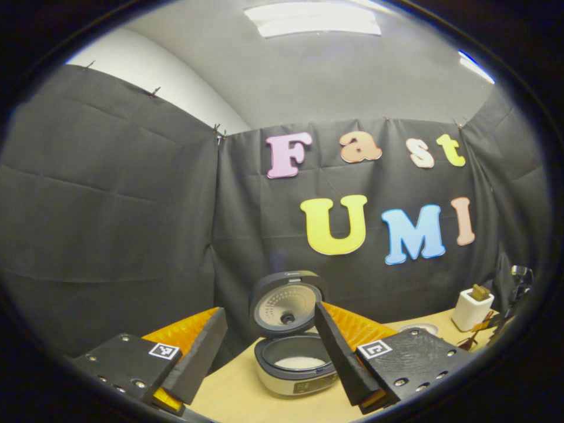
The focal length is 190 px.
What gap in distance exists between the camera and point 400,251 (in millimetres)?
778

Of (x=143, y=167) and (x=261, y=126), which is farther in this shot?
(x=261, y=126)

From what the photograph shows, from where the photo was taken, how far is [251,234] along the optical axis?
1.003 m

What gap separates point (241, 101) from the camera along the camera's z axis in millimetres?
2335

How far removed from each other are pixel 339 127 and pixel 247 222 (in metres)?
0.892

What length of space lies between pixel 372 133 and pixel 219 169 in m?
1.049

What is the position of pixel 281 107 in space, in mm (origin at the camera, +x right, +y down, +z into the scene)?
(22, -1768, 2411)

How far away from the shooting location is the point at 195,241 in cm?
91.6

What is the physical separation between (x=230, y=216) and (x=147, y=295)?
667 millimetres

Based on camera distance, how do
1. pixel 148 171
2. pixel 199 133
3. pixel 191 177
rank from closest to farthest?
pixel 148 171, pixel 191 177, pixel 199 133

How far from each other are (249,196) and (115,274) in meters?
0.852

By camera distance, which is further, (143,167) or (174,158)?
(174,158)

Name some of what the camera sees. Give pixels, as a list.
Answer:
- rice cooker (296, 367)

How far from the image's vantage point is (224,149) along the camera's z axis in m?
1.251

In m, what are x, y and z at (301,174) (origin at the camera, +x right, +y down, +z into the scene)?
(0.110, -0.237, 1.046)

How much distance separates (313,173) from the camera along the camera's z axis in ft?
3.368

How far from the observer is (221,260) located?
1001mm

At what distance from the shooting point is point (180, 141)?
3.080 ft
